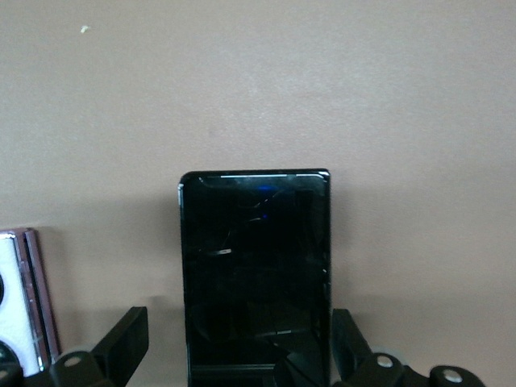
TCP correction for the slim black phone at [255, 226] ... right 0.3 inches; up 2.0 inches
